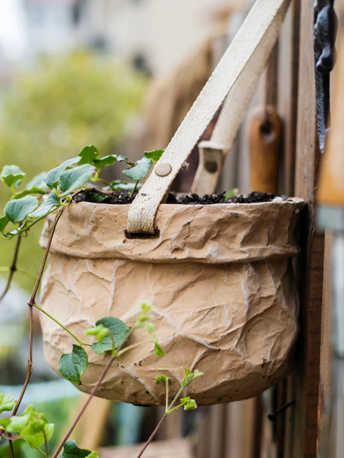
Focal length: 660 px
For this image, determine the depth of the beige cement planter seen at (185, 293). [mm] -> Estimated at 492 mm.
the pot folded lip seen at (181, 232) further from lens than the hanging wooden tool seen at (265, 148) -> nope
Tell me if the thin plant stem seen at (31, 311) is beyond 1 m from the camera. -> nope
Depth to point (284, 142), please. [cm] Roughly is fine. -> Roughly 72 cm from the viewpoint.
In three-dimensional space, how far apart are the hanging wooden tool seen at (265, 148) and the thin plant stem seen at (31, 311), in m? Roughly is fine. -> Best guess: 0.34 m.
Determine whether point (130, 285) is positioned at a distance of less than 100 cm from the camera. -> yep
